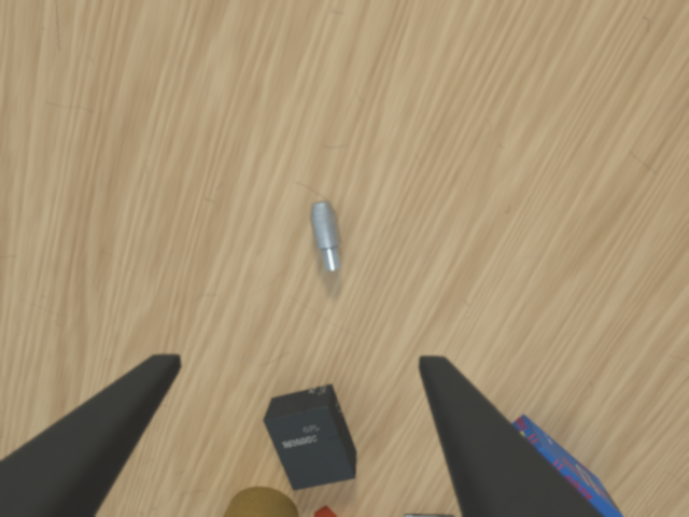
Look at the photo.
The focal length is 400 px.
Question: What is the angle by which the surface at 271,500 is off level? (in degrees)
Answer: 83

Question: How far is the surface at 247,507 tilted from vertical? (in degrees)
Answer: 7

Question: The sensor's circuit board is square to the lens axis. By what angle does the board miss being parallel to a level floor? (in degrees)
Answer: 17

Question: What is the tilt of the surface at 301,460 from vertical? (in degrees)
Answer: 90

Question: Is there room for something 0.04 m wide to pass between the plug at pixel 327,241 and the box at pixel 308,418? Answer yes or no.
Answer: yes

